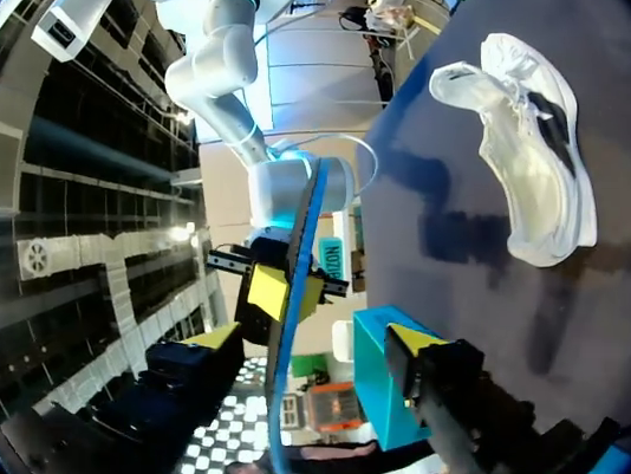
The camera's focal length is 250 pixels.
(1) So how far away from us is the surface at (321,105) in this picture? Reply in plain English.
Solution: Approximately 7.1ft.
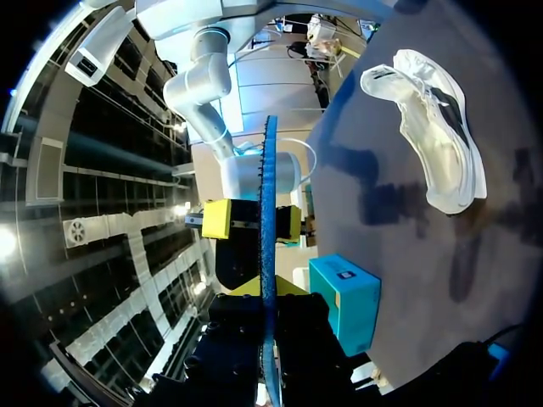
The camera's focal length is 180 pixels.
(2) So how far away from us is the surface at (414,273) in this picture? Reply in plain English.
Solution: Approximately 0.9ft.
